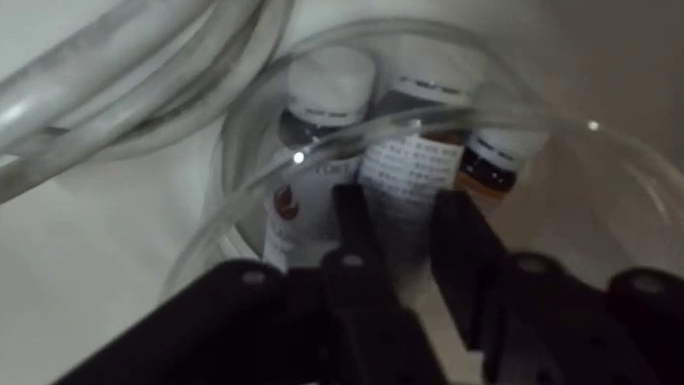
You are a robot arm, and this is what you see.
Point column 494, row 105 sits 19.6 cm from the camera.
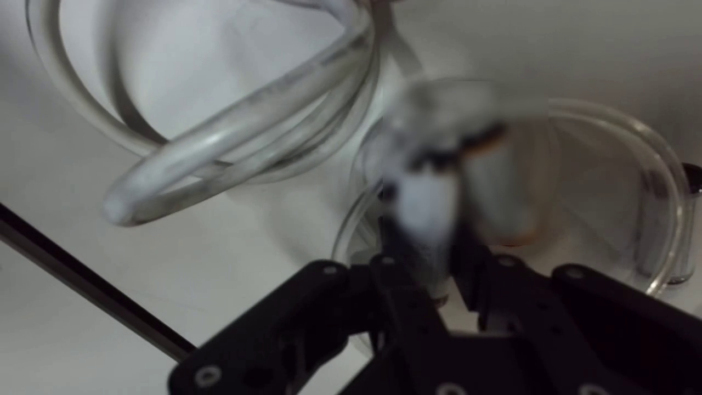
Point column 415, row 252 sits 15.6 cm from the camera.
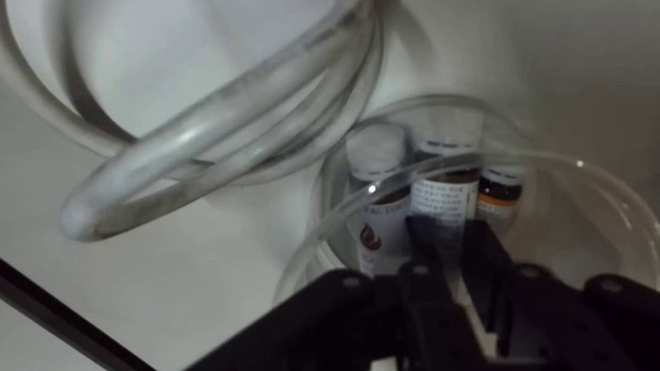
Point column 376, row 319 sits 11.8 cm from the camera.
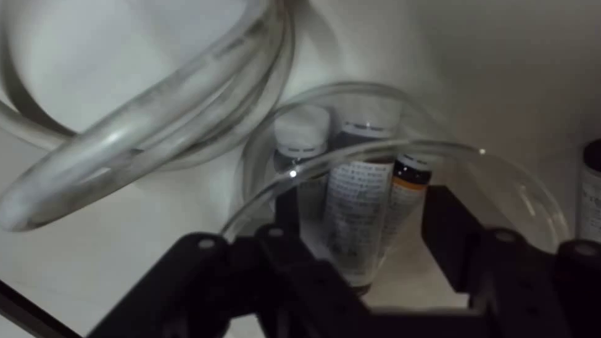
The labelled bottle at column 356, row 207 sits 17.6 cm from the camera.
